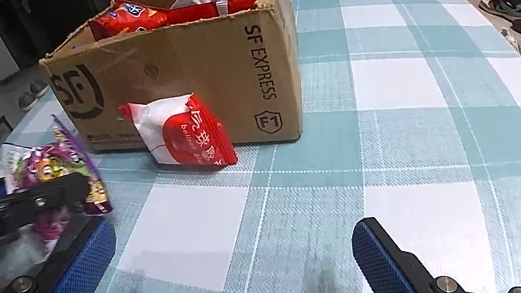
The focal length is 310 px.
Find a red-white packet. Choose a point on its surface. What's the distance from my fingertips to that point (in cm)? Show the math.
Where the fingertips would meet: at (235, 220), depth ≈ 12.9 cm
Red-white packet: at (183, 137), depth ≈ 21.9 cm
Forward = object depth - fingertip depth = 21.9 - 12.9 = 9.0 cm
Right of the fingertips ≈ -3.7 cm
Down from the fingertips ≈ -3.6 cm
Distance = √(forward² + right² + down²) = √(9.0² + (-3.7)² + (-3.6)²) = 10.4 cm
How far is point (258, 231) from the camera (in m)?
0.193
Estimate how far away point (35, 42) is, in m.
2.371
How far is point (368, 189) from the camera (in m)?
0.190
